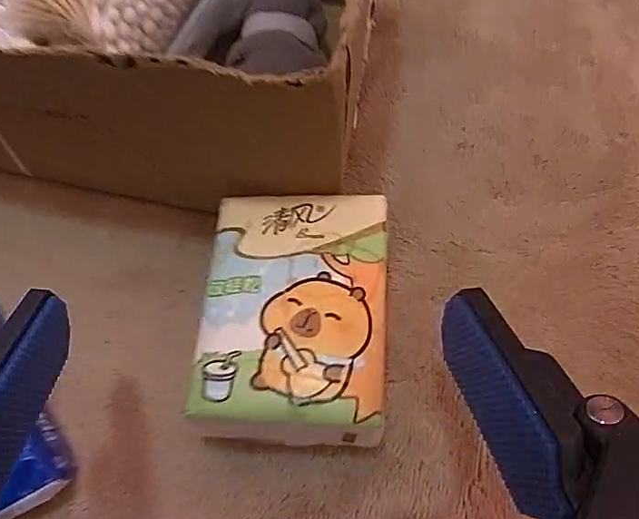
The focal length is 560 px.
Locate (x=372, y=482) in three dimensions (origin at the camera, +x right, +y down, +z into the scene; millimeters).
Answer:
(15, 58, 138)

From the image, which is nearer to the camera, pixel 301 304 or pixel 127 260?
pixel 301 304

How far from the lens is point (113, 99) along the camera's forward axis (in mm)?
128

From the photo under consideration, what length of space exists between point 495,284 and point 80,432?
0.126 m

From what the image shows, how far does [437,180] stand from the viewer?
0.587 ft

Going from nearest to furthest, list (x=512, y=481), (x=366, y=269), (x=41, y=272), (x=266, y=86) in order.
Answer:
(x=512, y=481) → (x=266, y=86) → (x=366, y=269) → (x=41, y=272)

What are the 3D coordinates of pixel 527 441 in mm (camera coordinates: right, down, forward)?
(33, 30, 83)

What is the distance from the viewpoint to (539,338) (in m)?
0.152

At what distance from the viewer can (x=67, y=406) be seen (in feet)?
0.488

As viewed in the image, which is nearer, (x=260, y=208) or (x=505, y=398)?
(x=505, y=398)

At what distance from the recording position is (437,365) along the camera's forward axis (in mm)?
151

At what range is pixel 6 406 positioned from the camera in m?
0.081

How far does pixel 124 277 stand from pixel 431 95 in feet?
0.409

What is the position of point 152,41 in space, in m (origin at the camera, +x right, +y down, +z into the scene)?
(-0.056, -0.072, 0.171)

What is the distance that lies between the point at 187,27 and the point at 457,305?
0.130 m

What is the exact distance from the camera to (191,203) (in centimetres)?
17.0

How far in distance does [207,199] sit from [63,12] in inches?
3.54

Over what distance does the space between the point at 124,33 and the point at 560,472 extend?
17.3cm

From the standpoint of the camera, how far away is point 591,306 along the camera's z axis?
155 mm

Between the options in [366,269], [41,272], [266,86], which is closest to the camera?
[266,86]

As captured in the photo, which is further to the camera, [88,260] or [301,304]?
[88,260]

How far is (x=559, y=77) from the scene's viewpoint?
7.83 inches

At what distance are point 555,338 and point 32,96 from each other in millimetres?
161
